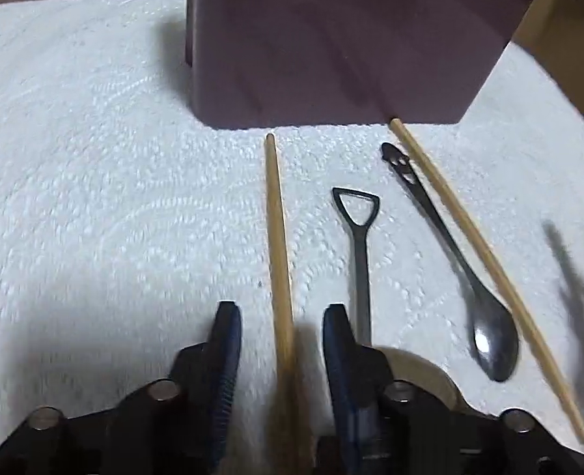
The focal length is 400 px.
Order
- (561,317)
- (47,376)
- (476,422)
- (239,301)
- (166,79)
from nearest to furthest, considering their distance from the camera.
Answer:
(476,422) → (47,376) → (239,301) → (561,317) → (166,79)

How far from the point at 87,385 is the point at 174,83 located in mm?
166

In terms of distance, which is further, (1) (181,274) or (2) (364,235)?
(2) (364,235)

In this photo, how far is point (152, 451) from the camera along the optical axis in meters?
0.06

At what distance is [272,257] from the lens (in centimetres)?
16.0

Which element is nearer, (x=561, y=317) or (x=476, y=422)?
(x=476, y=422)

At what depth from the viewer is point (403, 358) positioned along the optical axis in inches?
5.67

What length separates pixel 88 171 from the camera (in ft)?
0.53

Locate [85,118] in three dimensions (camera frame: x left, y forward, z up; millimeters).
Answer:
(106, 179, 59)

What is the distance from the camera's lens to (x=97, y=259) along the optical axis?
0.14 metres

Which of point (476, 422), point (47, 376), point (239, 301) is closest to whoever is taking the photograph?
point (476, 422)

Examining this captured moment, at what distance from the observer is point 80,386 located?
0.12 m

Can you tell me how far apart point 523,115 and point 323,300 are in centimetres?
24.7

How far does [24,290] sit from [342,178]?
0.15 metres

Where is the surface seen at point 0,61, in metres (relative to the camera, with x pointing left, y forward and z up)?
(0.189, 0.190, 0.111)

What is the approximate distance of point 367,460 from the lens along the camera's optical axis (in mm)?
71

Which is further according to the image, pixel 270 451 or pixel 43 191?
pixel 43 191

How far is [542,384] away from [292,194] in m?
0.15

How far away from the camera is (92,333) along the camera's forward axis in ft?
0.41

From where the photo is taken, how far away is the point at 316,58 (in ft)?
0.56

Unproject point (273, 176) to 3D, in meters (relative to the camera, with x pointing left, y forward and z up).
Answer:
(0.009, 0.183, 0.028)

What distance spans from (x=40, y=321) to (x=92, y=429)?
0.230 feet
